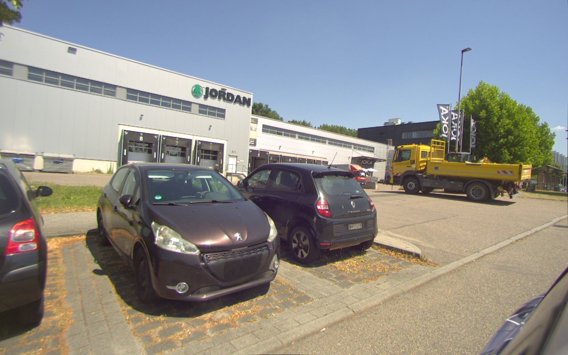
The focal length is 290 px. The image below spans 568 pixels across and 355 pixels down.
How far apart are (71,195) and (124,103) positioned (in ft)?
74.6

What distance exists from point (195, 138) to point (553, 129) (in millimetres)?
42665

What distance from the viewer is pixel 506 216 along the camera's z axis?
397 inches

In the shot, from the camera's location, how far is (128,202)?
3.68m

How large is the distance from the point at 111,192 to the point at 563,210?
16.1 m

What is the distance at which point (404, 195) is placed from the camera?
14698 millimetres

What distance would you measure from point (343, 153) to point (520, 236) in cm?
5073

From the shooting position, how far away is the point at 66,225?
5.83m

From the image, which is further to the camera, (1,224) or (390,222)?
(390,222)

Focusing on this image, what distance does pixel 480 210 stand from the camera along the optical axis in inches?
436

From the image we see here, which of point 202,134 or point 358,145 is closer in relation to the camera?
point 202,134

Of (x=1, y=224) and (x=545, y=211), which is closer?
(x=1, y=224)

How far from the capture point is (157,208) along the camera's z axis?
3327 mm

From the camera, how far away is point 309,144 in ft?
169

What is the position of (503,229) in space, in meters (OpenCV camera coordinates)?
(5.87, 1.39, 7.71)

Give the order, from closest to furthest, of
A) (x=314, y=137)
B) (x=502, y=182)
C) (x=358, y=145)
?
(x=502, y=182) → (x=314, y=137) → (x=358, y=145)

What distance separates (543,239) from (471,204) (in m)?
6.01

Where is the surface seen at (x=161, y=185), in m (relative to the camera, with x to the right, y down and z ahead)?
(-2.27, 0.21, 5.61)

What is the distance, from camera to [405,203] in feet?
40.1

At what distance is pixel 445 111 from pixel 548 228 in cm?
2046

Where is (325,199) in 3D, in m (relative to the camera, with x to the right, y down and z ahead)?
(0.73, 0.39, 4.66)

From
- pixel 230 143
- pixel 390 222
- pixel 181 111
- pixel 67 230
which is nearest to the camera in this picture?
pixel 67 230

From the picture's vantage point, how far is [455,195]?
15.6m
